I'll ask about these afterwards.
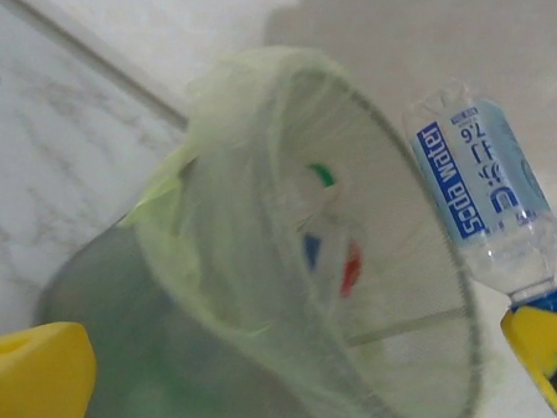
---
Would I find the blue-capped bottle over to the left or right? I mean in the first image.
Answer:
Right.
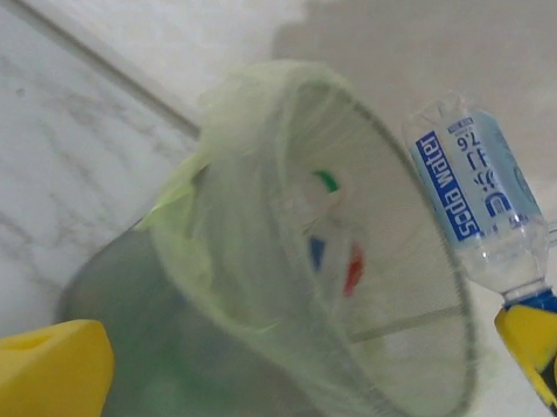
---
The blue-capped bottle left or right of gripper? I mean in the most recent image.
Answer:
Right.
